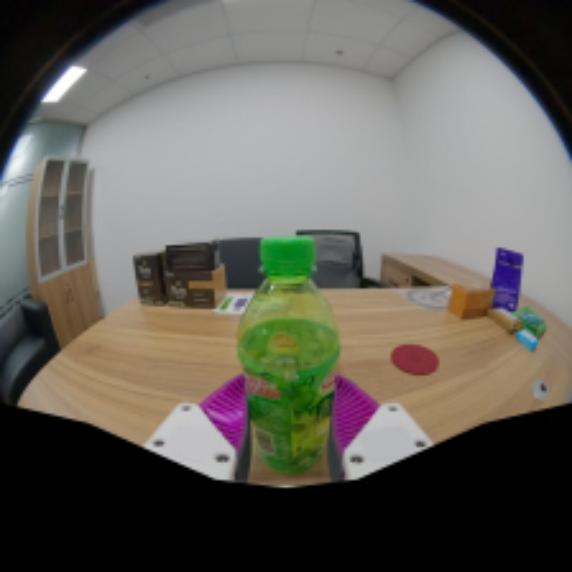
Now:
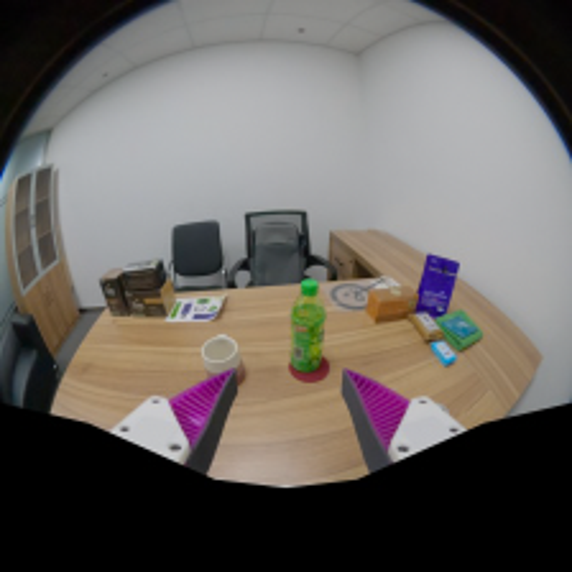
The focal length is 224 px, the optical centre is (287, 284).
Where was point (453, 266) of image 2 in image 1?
[518, 259]
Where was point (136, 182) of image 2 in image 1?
[180, 193]
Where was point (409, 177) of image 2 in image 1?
[456, 196]
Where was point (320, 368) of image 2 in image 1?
[428, 360]
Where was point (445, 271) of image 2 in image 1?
[512, 264]
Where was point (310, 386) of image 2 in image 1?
[424, 379]
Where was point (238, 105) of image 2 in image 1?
[287, 125]
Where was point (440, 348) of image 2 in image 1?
[525, 335]
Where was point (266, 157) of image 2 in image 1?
[316, 178]
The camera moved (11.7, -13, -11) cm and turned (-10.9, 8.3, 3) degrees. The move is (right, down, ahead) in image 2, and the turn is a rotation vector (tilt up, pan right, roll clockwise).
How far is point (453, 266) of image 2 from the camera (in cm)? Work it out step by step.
Same point in image 1: (518, 259)
Lens distortion: too large to triangulate
Depth ≈ 53.0 cm
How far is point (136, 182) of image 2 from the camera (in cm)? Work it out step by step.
Same point in image 1: (180, 193)
Lens distortion: too large to triangulate
Depth ≈ 137.8 cm
